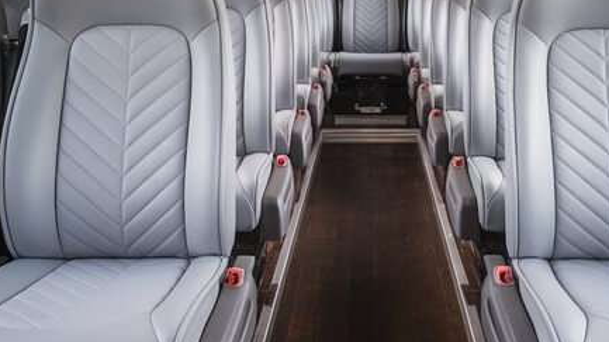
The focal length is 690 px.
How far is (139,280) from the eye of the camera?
5.60 feet

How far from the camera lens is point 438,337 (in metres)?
2.60

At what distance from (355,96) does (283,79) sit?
2946 mm

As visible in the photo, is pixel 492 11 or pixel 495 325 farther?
pixel 492 11

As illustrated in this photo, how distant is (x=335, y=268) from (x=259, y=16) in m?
1.25

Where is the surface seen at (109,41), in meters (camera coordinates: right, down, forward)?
(-0.50, -0.34, 1.83)

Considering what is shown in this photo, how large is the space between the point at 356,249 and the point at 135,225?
1.81m

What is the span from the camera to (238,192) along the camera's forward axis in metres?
2.27

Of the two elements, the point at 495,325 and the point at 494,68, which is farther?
the point at 494,68

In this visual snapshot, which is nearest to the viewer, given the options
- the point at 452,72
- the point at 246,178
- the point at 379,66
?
the point at 246,178

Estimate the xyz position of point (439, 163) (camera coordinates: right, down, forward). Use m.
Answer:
(0.64, -0.03, 3.25)

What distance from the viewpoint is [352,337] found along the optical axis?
263 cm

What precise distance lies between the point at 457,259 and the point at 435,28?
68.9 inches

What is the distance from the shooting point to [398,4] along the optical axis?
7.09 meters

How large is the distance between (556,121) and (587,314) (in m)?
0.53

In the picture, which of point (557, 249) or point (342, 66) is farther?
point (342, 66)

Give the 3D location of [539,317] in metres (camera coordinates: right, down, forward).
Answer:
(0.50, 0.31, 1.47)

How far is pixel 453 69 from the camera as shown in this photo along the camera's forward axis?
3.41m

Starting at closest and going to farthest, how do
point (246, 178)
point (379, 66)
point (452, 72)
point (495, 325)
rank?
1. point (495, 325)
2. point (246, 178)
3. point (452, 72)
4. point (379, 66)

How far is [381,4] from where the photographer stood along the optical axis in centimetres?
689

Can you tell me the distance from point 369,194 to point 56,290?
2830 millimetres

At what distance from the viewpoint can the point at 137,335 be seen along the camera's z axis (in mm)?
1434

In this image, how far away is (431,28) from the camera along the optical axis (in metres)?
4.52
